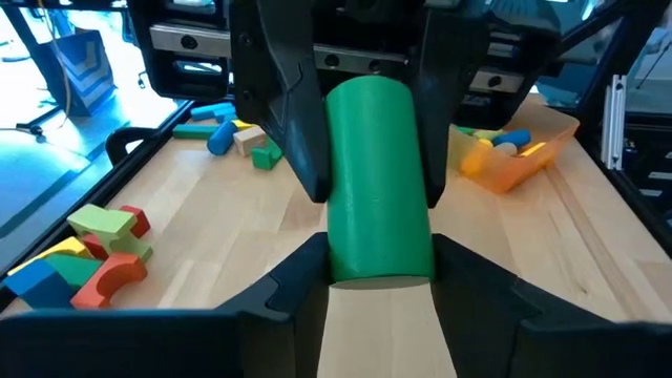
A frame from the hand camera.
### Hey, quick question: would the green cylinder be narrow enough for the gripper if the fingers open to 10 millimetres? Write 1 for yes and 0 for no.
0

### Vertically in the frame, which direction is the red arch block at x=122, y=271 from the green cylinder: down or up?
Down.

### Moving the green cylinder so it sits at the red arch block at x=122, y=271: farther from the camera, or closer to the camera?
Farther.

### To reach the red arch block at x=122, y=271, does the green cylinder need to go left or right, judging by the image?
Left.

